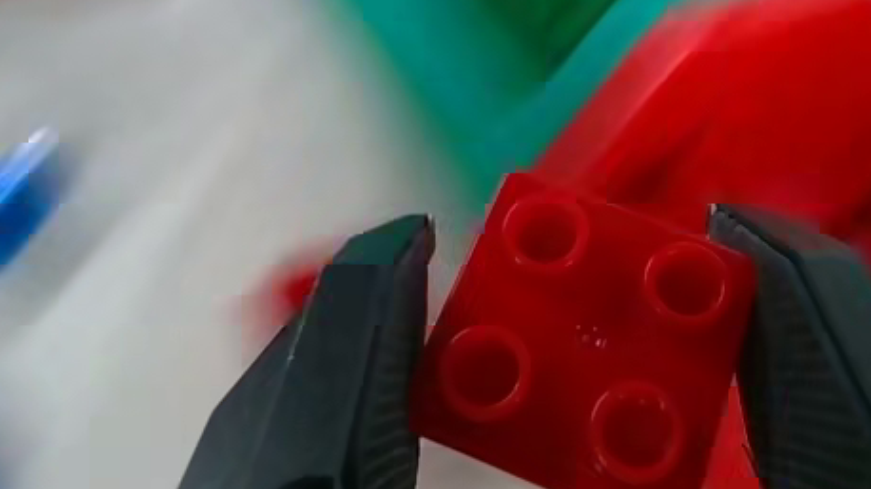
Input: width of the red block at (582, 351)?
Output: 3.2cm
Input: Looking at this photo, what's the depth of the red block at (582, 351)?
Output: 8.0cm
